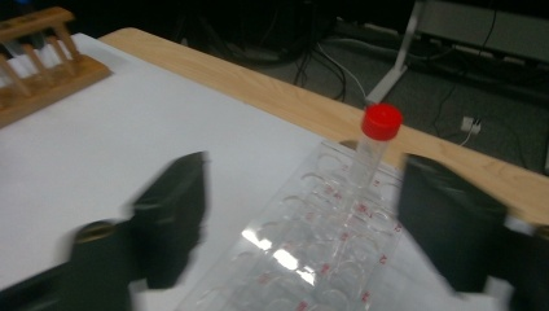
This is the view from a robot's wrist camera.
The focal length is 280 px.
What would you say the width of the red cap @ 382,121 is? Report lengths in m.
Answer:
0.019 m
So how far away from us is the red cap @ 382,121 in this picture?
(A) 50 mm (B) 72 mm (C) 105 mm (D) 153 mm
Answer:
D
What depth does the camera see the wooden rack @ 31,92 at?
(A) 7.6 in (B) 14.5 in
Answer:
B
